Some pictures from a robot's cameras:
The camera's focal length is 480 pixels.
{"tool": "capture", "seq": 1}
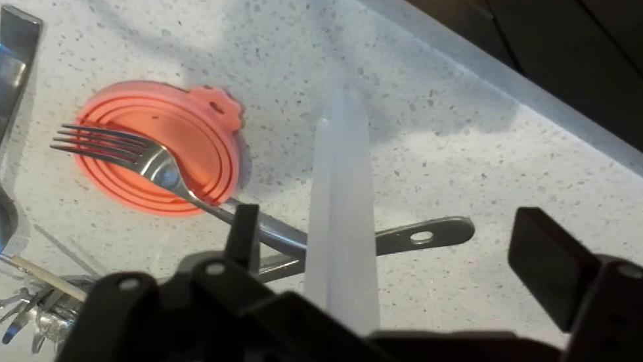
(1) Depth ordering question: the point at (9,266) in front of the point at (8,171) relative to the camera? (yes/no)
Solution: No
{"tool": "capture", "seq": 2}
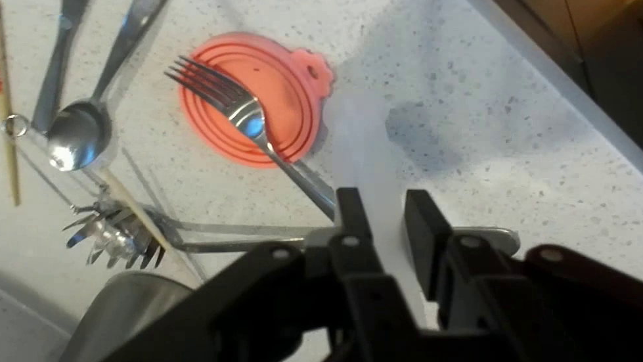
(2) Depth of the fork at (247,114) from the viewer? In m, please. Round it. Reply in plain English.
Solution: The camera is separated from the fork at (247,114) by 0.29 meters.
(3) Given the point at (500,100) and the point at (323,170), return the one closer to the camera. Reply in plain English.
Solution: Comparing the point at (500,100) and the point at (323,170), the smaller distance from the camera belongs to the point at (500,100).
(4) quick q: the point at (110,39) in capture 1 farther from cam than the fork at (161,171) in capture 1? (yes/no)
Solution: No
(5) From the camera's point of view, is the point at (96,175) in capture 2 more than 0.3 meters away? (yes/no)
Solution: Yes
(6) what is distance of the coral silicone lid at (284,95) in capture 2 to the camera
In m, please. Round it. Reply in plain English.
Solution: The coral silicone lid at (284,95) in capture 2 sits 0.29 meters from the camera.
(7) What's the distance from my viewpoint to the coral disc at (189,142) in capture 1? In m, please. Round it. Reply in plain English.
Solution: The coral disc at (189,142) in capture 1 lies at roughly 0.26 meters from the camera.
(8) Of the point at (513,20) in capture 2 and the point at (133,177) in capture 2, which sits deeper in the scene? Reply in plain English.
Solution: Measured from the camera, the farther of the point at (513,20) in capture 2 and the point at (133,177) in capture 2 is the point at (133,177) in capture 2.
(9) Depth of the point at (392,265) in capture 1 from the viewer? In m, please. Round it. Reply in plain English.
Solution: The point at (392,265) in capture 1 appears at a camera distance of 0.34 meters.
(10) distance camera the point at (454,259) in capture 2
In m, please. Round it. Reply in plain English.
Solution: From where the picture was taken, the point at (454,259) in capture 2 is about 0.12 meters away.
